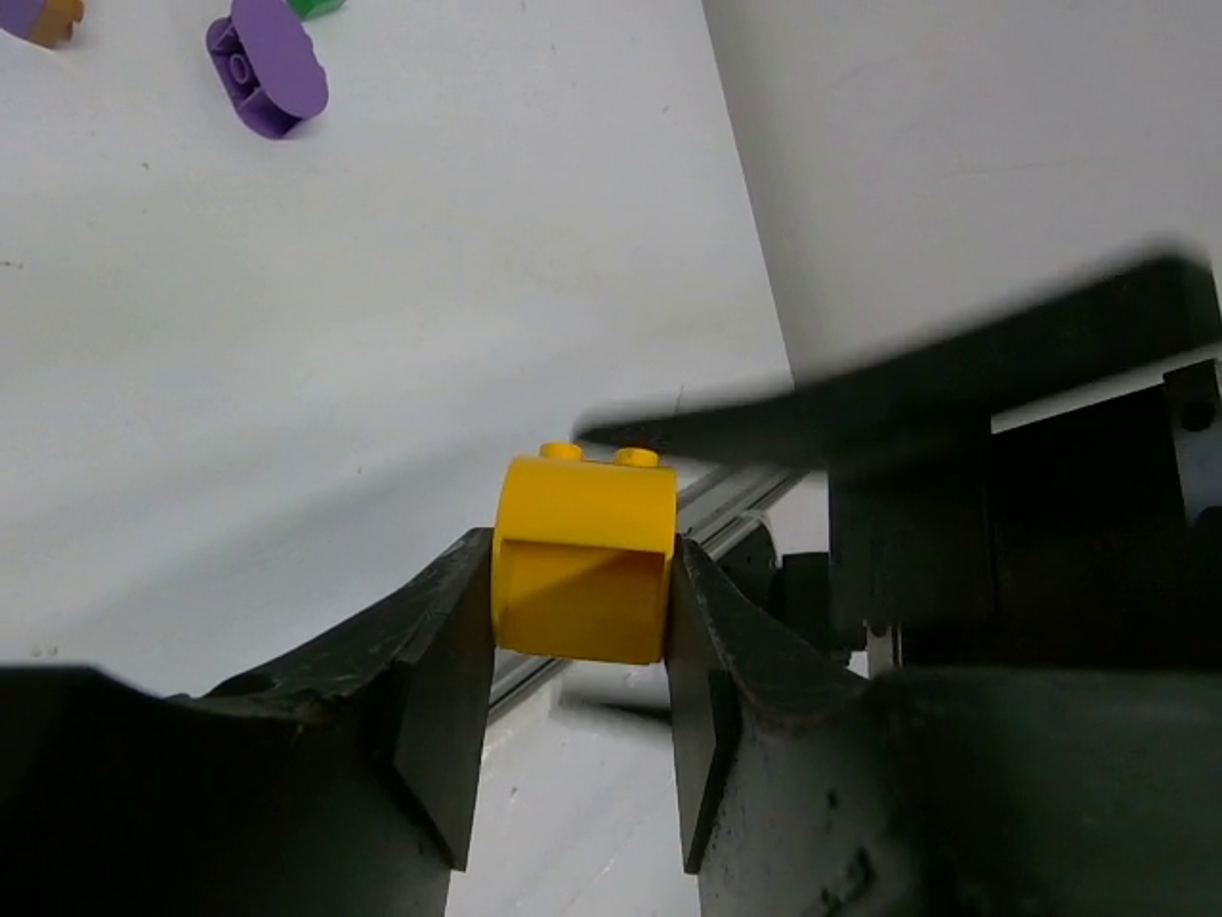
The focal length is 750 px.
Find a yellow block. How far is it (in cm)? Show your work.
Pixel: (583, 554)
Edges: (574, 660), (590, 460)
Span in pixels = √((590 − 574)² + (660 − 460)²) = 201 px
Actual span ≈ 3.7 cm
Depth = focal length × actual span ÷ span in pixels = 750 × 3.7 ÷ 201 = 13.8 cm
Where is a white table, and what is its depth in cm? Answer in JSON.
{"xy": [384, 287], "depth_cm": 44.4}
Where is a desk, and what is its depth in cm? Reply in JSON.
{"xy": [289, 344], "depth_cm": 39.4}
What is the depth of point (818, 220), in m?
0.81
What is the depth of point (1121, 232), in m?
0.64
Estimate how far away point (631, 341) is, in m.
0.62
